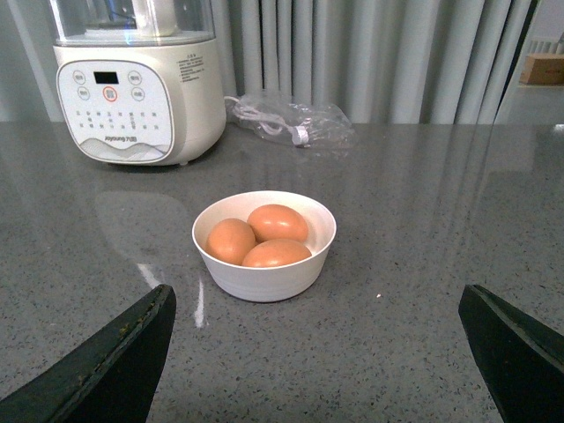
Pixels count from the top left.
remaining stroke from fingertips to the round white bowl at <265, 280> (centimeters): 12.1
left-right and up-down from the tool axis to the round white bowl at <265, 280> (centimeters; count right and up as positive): [-2.1, -9.8]
